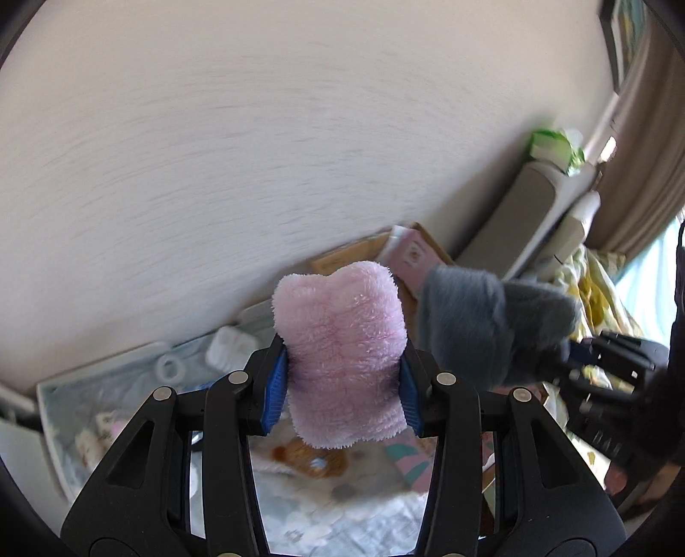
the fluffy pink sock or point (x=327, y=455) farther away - Point (x=327, y=455)
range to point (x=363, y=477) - 0.25 metres
